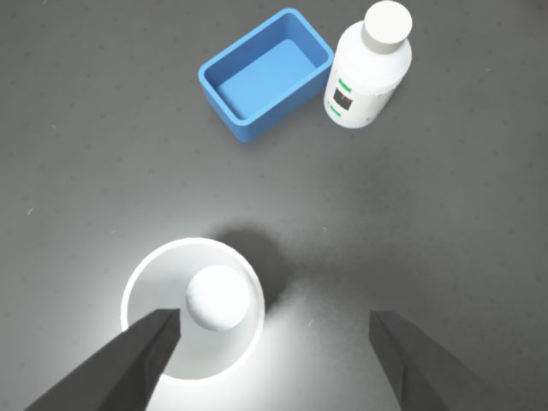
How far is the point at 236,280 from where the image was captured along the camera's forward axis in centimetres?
32.0

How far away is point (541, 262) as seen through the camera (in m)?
0.33

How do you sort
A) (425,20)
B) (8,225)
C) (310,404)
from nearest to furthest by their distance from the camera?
(310,404)
(8,225)
(425,20)

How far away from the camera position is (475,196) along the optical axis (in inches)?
13.19

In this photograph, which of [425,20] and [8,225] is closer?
[8,225]

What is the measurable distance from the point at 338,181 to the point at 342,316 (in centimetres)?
11.7

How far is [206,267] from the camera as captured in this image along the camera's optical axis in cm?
32.0

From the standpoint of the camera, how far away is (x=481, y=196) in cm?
33.5

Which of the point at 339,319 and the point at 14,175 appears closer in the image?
the point at 339,319

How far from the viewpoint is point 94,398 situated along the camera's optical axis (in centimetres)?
8.7

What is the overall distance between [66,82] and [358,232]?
307 mm

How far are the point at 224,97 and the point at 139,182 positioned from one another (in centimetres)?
11.1

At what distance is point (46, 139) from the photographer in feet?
1.14

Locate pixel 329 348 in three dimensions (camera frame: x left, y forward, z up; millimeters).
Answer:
(-46, 314, -120)

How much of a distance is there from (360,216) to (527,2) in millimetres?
273

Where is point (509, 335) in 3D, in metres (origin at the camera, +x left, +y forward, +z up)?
(-0.198, 0.315, -0.109)

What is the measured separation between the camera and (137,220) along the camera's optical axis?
1.094 ft
